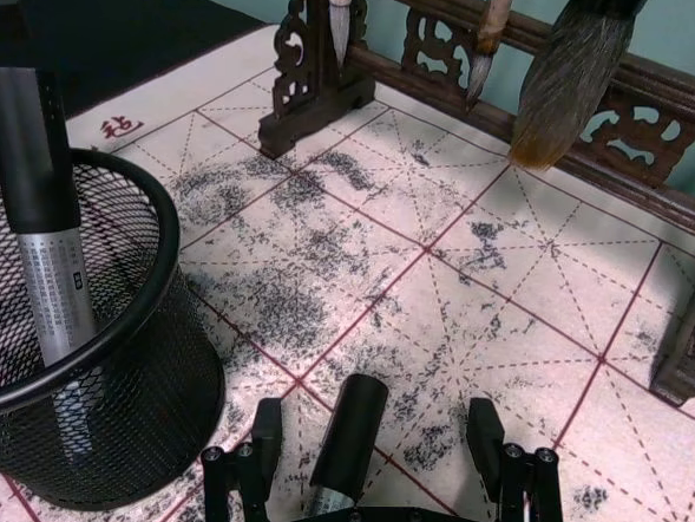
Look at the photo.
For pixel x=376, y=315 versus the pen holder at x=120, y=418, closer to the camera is the pen holder at x=120, y=418.
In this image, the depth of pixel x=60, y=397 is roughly 0.113 m.
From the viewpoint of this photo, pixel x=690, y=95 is 0.173 m away.
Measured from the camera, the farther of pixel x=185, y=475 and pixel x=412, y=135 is pixel x=412, y=135.
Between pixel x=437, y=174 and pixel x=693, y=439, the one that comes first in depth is pixel x=693, y=439.
